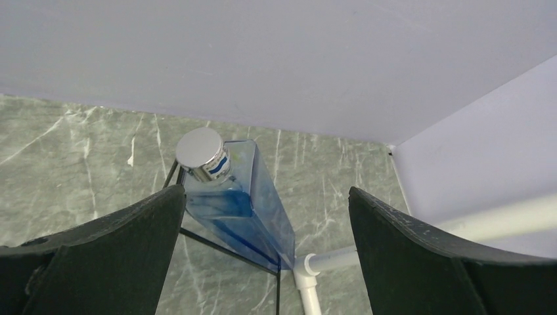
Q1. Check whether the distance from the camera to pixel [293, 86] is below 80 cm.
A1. Yes.

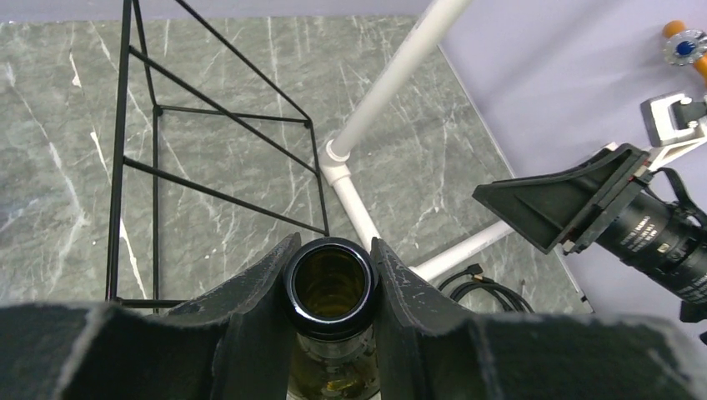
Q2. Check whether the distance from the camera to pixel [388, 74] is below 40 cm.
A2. Yes.

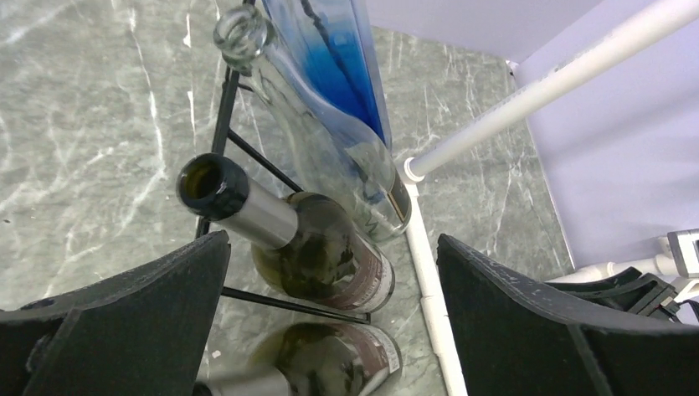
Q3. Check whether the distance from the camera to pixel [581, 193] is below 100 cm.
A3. Yes.

